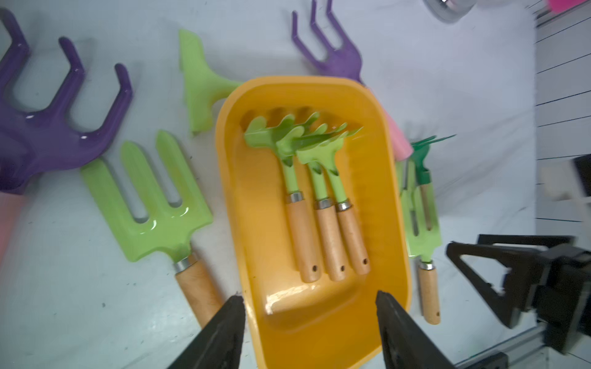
Query: How far does the TCP still need to travel forward to reach the level of the green fork at x=150, y=204? Round it.
Result: Approximately 4 inches.
Query: Give the lateral move that would center the gripper on the green fork at x=150, y=204. Round it.
Result: Left: 5 inches.
